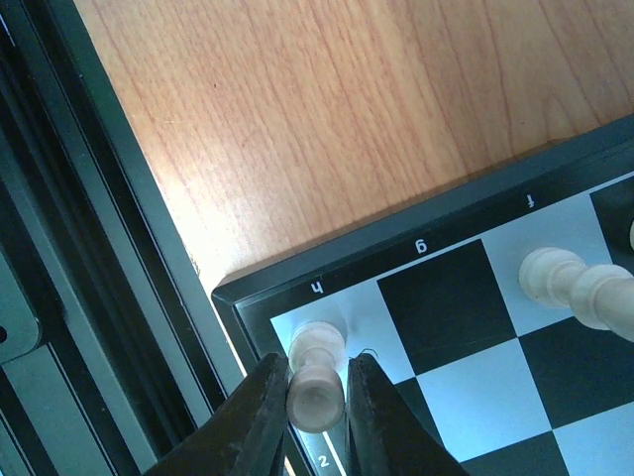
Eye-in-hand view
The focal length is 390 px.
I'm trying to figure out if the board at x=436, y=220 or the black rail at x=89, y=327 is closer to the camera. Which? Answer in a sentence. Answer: The board is nearer the lens.
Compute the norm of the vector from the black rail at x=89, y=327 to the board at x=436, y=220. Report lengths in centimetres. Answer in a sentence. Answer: I'd say 12 cm.
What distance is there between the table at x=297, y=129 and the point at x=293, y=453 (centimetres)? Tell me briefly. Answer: Around 10 cm, point to point.
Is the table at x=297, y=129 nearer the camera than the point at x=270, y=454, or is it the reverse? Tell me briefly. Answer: The point at x=270, y=454, it seems.
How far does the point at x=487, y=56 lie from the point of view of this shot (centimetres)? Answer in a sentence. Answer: It's roughly 12 cm from the lens.
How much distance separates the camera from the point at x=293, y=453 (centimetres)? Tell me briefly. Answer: 12 cm.
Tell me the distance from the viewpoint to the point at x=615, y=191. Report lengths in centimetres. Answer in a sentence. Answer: It's 11 cm away.
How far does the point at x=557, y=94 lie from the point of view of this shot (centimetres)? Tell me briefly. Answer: 12 cm.
